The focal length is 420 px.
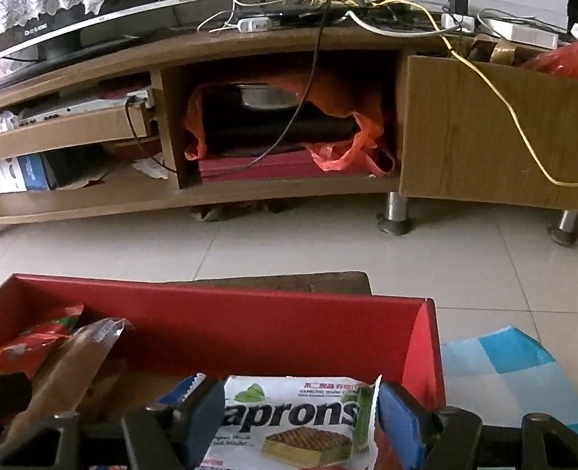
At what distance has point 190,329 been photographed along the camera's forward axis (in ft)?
0.765

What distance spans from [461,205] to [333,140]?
1.182 ft

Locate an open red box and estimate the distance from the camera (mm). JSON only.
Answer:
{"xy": [249, 331], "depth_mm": 228}

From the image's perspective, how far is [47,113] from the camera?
2.199 feet

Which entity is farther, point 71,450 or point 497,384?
point 497,384

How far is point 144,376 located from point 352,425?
0.165 m

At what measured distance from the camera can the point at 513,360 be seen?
0.794 ft

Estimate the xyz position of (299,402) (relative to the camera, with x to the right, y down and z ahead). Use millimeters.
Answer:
(3, 56, 132)

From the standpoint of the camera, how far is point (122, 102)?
24.74 inches

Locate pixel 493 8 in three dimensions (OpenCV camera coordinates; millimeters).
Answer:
(445, -526, 756)

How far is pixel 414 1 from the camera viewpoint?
2.538 feet

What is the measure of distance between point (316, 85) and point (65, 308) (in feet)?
1.826

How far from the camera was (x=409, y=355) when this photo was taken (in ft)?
0.689

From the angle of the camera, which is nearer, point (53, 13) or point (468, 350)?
point (468, 350)

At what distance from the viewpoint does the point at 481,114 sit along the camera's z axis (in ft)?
1.822

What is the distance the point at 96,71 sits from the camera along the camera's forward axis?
62.1cm

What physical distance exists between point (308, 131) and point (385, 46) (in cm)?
19.9

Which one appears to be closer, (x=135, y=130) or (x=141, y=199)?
(x=135, y=130)
